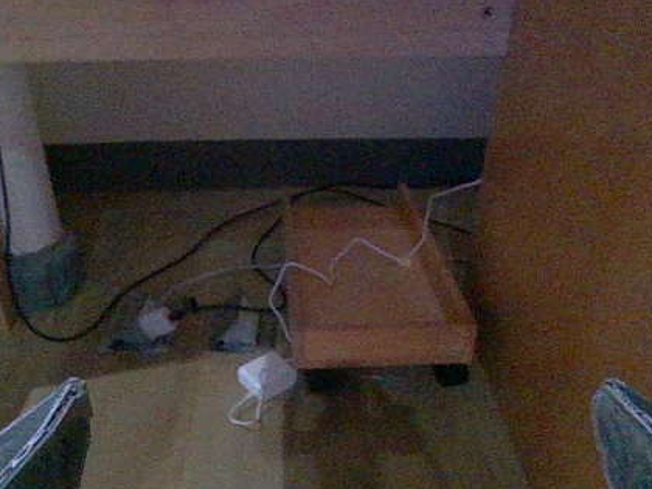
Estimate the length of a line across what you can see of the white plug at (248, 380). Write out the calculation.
Physical size ≈ 6.6 cm
Edge pixels: (237, 369), (270, 400)
Size in pixels = √((270 - 237)² + (400 - 369)²) = 45 px
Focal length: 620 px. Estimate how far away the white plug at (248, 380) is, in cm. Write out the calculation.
Distance = focal length · physical size / size in pixels = 620 · 6.6 / 45 = 90.9 cm
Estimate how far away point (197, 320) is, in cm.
100.2
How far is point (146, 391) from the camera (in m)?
0.865
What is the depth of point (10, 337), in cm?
97.1
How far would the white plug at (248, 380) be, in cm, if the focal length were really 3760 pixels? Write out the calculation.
Distance = focal length · physical size / size in pixels = 3760 · 6.6 / 45 = 551.5 cm
